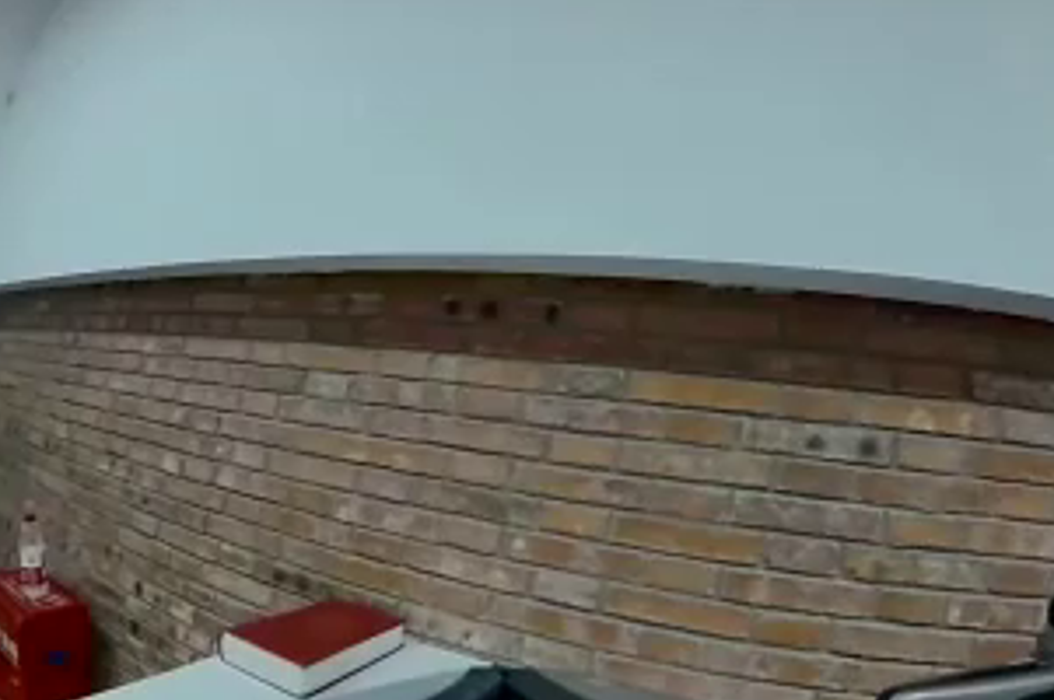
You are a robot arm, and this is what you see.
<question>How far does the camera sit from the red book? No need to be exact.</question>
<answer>Approx. 712 millimeters.</answer>
